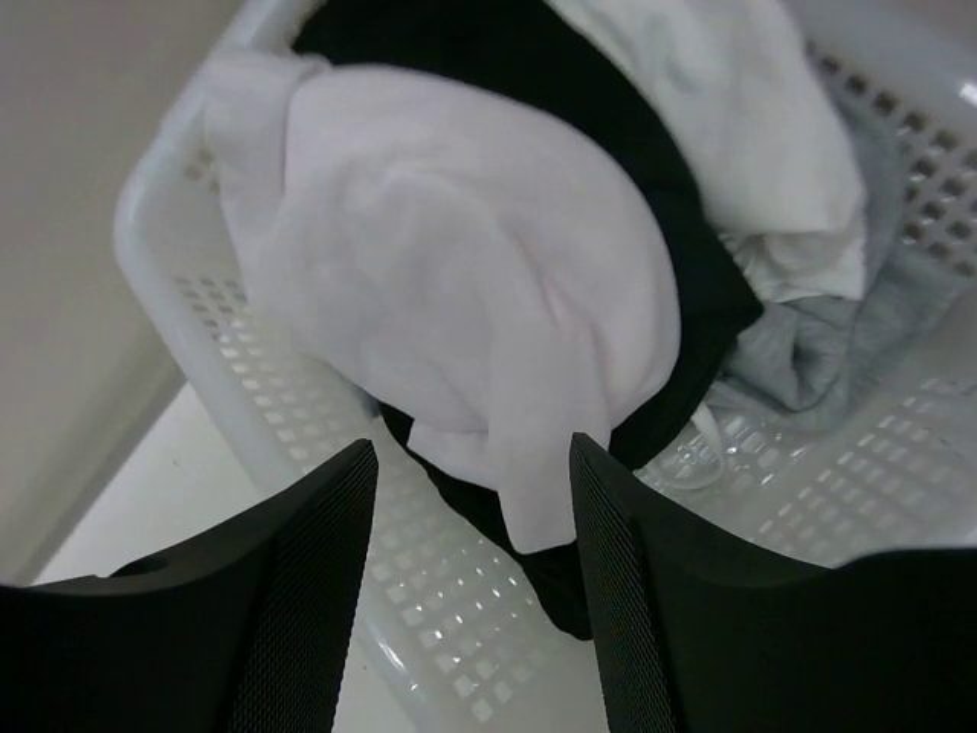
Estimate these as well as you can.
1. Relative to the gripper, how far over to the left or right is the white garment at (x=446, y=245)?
0.9 cm to the left or so.
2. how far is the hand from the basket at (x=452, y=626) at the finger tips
It measures 11.7 cm.
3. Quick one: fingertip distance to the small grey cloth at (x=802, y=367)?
My estimate: 14.4 cm.
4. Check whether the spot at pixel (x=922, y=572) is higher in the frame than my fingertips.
No.
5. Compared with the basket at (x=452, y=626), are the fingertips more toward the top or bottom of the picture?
The fingertips are nearer the top of the picture than the basket at (x=452, y=626).
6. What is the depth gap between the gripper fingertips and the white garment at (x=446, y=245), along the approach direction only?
Looks like 7.7 cm.
